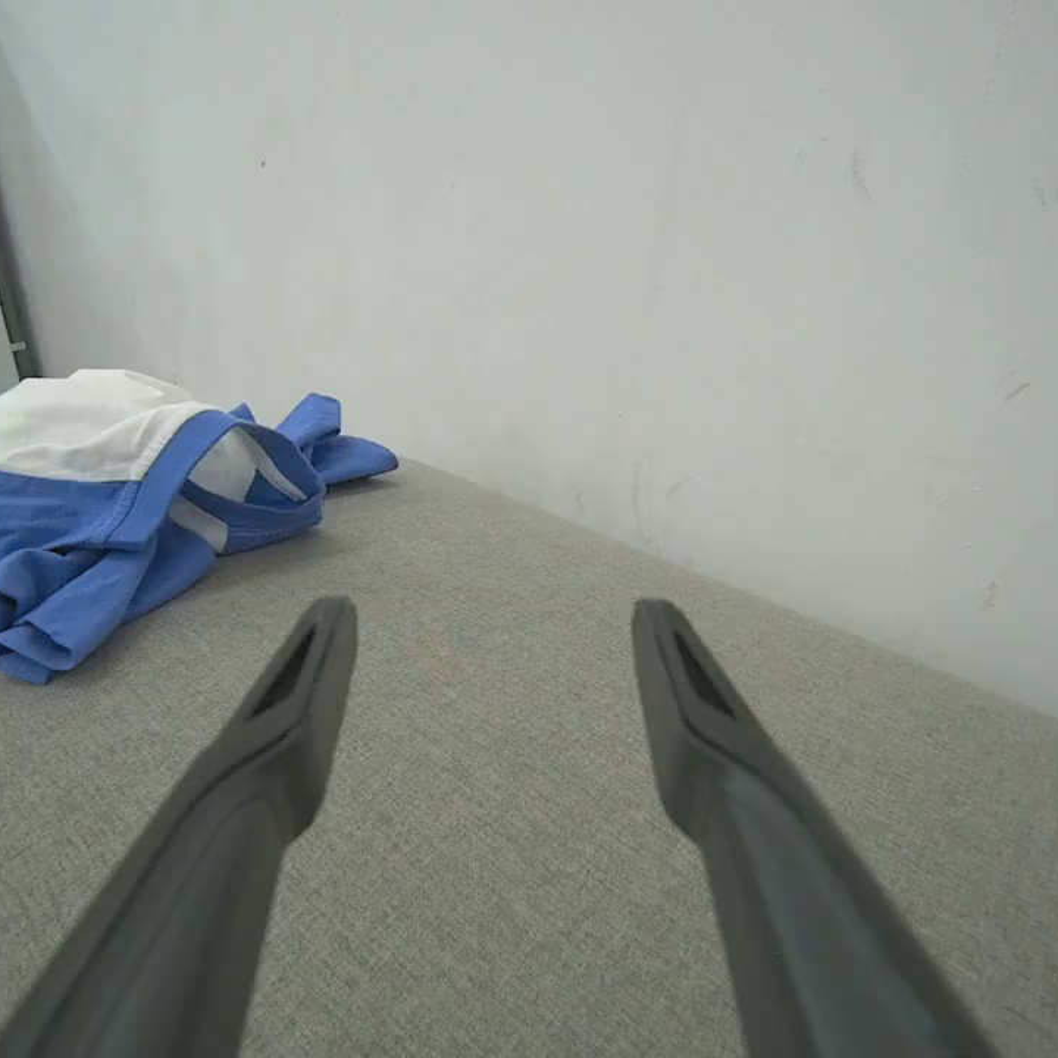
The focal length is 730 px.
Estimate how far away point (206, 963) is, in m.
0.06
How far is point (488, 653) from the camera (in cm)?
33.6
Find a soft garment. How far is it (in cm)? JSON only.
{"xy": [99, 482], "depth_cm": 35.4}
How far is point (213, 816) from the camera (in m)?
0.07
